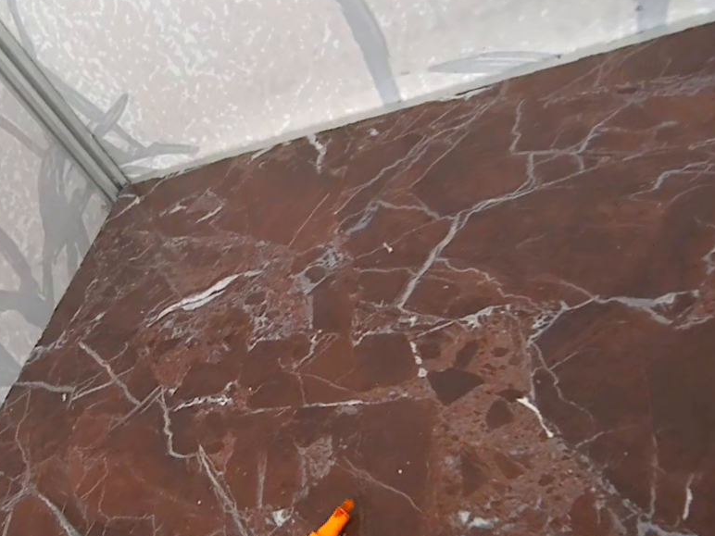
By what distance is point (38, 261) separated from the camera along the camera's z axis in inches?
27.51

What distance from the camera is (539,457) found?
0.346 m

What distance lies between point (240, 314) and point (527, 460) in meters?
0.250

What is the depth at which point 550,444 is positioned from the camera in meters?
0.349

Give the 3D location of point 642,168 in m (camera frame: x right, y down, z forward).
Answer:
(0.164, -0.055, 0.440)

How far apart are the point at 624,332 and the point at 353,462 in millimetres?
159

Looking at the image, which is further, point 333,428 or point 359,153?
point 359,153

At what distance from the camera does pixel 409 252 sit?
1.563 feet

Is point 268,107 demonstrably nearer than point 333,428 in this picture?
No

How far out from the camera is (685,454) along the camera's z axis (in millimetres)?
325

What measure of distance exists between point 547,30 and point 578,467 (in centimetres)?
35.4

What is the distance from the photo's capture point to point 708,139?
0.435 metres

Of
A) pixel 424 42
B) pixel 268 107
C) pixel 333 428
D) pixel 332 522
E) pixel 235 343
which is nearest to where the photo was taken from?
pixel 332 522

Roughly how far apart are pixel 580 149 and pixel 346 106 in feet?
0.807

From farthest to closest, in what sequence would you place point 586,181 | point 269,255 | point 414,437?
1. point 269,255
2. point 586,181
3. point 414,437

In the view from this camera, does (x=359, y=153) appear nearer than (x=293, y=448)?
No

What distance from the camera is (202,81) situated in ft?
2.175

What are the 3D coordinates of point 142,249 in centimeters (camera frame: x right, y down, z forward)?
(-23.5, -1.8, 64.5)

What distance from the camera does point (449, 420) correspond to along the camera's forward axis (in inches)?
14.86

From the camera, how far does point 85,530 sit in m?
0.428

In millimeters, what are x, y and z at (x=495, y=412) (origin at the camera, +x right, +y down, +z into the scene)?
(70, 75, 370)

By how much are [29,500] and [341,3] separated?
48.8cm

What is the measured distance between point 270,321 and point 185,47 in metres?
0.313
